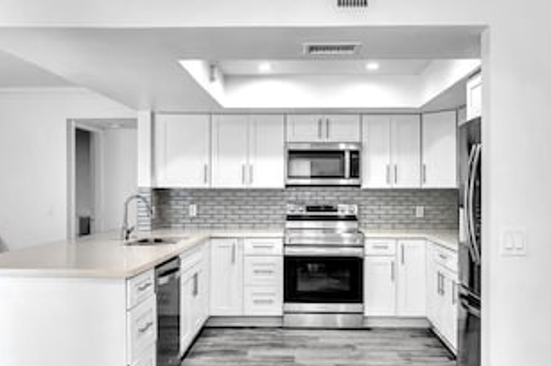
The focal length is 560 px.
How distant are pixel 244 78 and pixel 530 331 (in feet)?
12.2

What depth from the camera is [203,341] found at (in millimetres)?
4832

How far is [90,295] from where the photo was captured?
295 cm

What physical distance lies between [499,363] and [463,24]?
5.29ft

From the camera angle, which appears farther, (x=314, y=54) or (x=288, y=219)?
(x=288, y=219)

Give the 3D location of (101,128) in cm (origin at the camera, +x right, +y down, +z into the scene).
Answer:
(-230, -72, 757)

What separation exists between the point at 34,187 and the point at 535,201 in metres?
5.16

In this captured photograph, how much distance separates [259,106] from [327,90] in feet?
2.22

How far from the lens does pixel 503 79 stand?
8.59ft

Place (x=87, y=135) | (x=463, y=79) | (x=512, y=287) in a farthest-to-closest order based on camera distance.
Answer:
(x=87, y=135)
(x=463, y=79)
(x=512, y=287)

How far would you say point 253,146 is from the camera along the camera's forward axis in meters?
5.71

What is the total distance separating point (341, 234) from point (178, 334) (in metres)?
2.05

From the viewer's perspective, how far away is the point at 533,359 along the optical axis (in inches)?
102

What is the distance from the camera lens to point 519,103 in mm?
2606

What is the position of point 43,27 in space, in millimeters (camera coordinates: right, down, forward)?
(-1104, -739, 2754)

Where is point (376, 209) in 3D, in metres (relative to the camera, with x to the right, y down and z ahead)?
(1.07, 0.28, 5.89)

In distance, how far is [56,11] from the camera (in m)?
2.73

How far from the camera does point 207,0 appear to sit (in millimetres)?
2709

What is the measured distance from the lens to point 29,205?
6.10 meters

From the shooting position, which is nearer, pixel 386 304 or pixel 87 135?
pixel 386 304

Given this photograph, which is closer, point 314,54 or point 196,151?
point 314,54

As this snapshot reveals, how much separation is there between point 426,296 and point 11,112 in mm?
4685

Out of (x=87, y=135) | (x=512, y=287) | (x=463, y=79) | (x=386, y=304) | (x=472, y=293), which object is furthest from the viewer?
(x=87, y=135)
